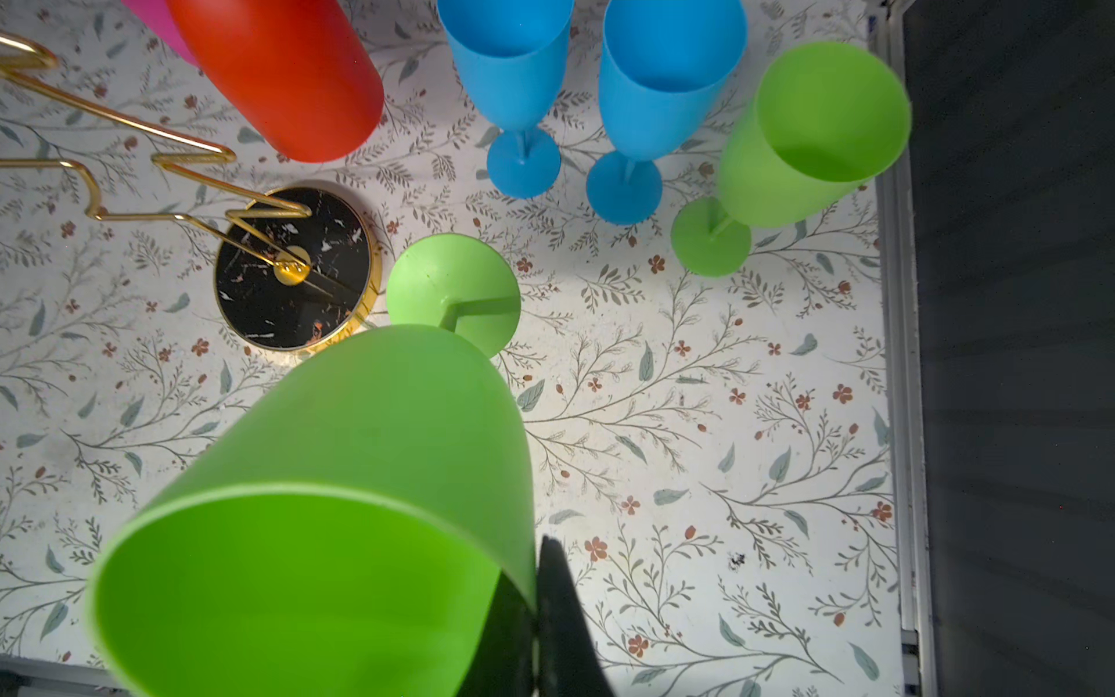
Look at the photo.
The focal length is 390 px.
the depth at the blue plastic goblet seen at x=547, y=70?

0.249 m

